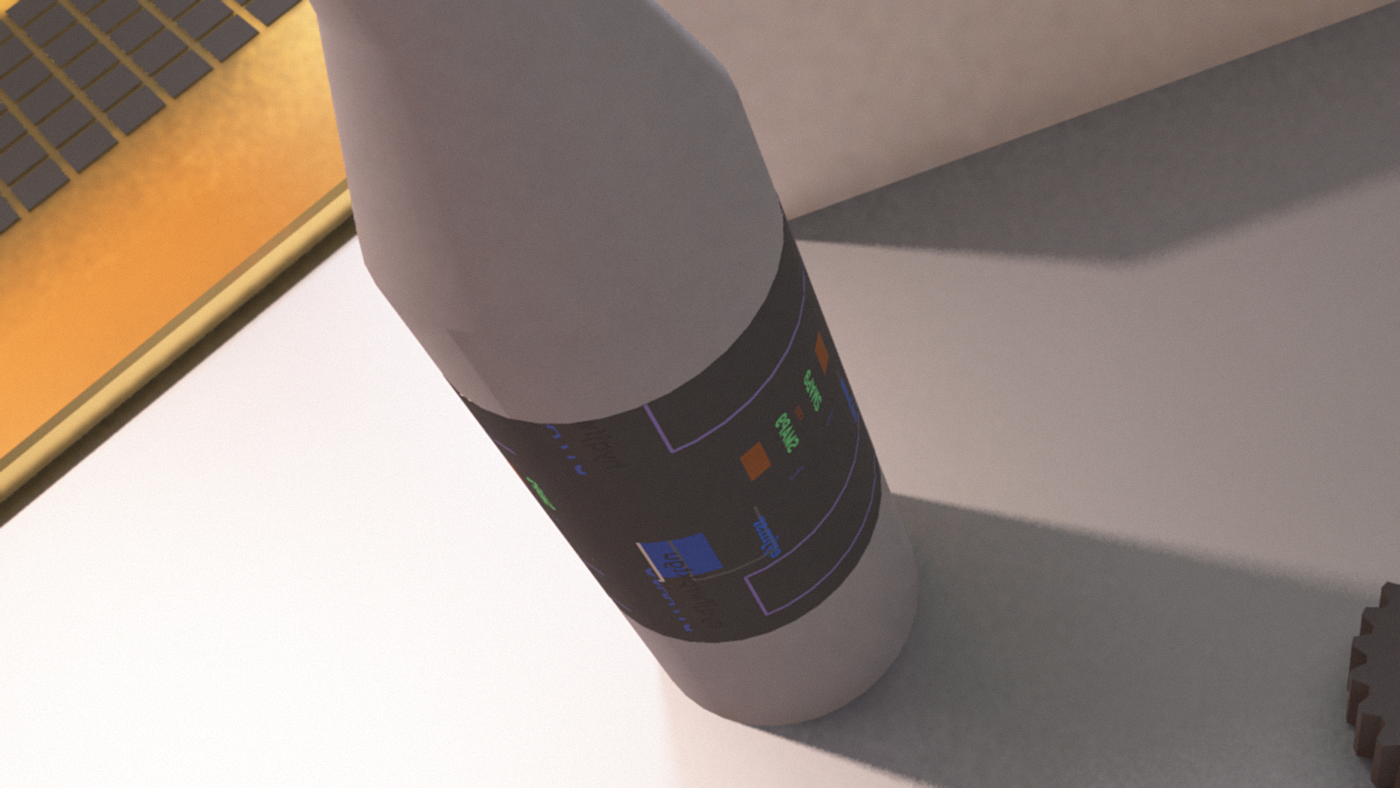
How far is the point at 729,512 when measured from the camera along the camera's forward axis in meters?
0.244

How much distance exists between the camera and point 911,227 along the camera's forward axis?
37.4 centimetres

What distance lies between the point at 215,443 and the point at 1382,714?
0.291 meters

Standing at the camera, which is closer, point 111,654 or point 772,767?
point 772,767

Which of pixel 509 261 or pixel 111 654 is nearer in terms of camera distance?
pixel 509 261

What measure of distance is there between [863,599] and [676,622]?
1.50 inches

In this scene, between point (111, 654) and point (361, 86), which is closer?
point (361, 86)

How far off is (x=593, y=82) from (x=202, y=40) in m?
0.348

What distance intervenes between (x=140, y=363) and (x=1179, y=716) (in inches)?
11.39

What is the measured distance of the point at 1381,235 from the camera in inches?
13.09

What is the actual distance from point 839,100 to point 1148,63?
0.258 ft

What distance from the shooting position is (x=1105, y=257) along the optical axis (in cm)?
35.1

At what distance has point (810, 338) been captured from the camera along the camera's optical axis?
0.241 meters

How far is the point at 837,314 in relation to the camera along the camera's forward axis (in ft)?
1.199

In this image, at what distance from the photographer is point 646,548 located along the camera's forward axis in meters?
0.250

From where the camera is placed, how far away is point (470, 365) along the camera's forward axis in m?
0.213

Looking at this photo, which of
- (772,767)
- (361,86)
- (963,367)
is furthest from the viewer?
(963,367)

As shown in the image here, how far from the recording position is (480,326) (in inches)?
8.00

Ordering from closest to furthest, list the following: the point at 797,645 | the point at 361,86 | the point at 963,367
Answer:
the point at 361,86
the point at 797,645
the point at 963,367

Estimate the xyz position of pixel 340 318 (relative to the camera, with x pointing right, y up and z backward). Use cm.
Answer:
(-10.0, 2.1, -41.7)

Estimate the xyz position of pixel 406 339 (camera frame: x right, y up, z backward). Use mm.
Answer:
(-79, 15, -405)

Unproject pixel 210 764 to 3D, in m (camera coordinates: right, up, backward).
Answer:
(-0.113, -0.085, -0.345)

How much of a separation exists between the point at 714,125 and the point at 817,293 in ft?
0.554
